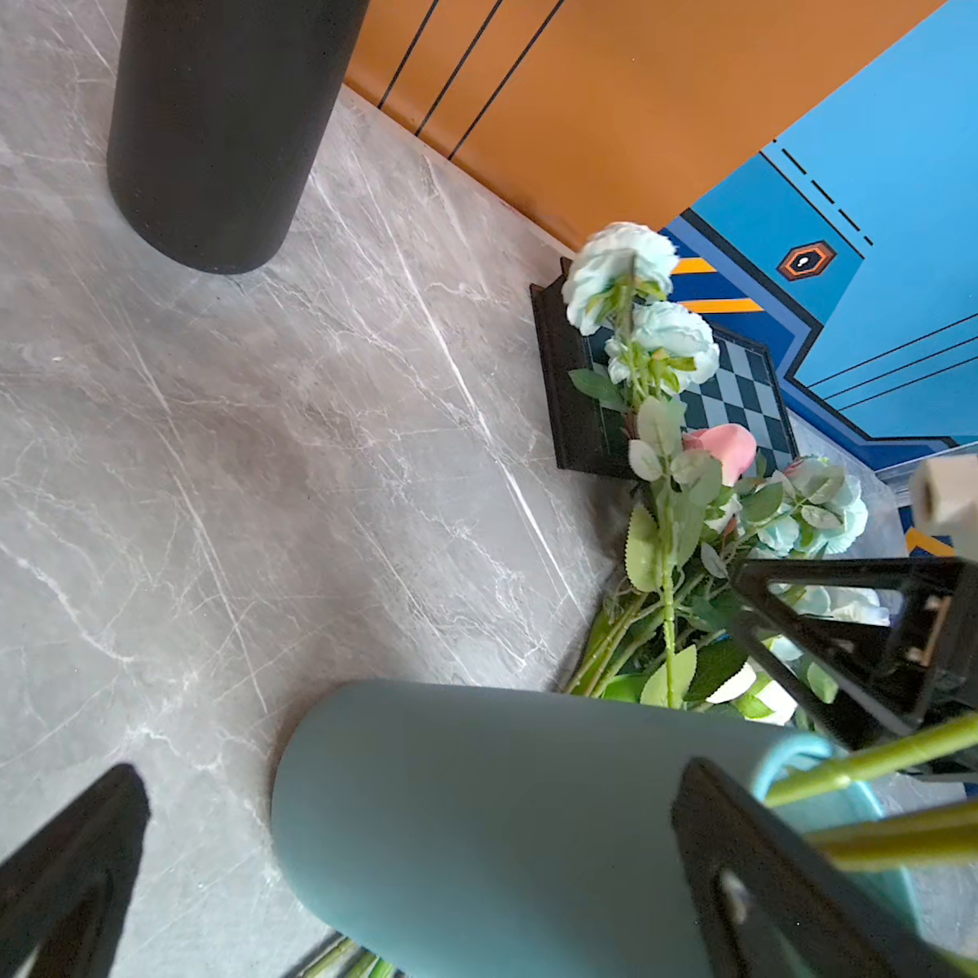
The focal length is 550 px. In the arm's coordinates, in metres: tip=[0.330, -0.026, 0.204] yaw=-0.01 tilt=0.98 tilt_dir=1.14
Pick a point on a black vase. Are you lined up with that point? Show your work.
Black vase: at (228, 69)
Spot straight below the gripper: (193, 746)
Gap right in the image ≈ -0.044 m (as if seen from straight overhead; perspective puts the point's pixel right of the landing spot)
Gap up in the image ≈ 0.237 m
Image right, in the arm's axes = (cos(yaw), sin(yaw)) = (cos(-0.01), sin(-0.01)) = (1.000, -0.010)
Image up, in the arm's axes = (-sin(yaw), cos(yaw)) = (0.010, 1.000)
Move = gap right × image right + gap up × image up = -0.044 × (1.000, -0.010) + 0.237 × (0.010, 1.000) = (-0.042, 0.237) m
New position = tip + move = (0.330, -0.026) + (-0.042, 0.237) = (0.288, 0.211) m
Distance to move = √((-0.042)² + 0.237²) = 0.241 m
Lined up (within 0.02 m)? 0.241 ≥ 0.02, so no
